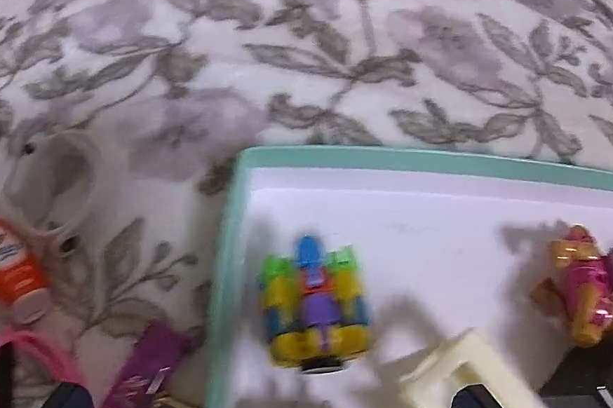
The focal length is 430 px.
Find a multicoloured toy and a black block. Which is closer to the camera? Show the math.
Multicoloured toy: pixel (313, 302), depth ≈ 13.7 cm
Black block: pixel (601, 394), depth ≈ 11.4 cm
Depths: 11.4 < 13.7
Closer: black block
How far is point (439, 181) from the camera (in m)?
0.18
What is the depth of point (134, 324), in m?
0.18
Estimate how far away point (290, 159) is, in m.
0.17
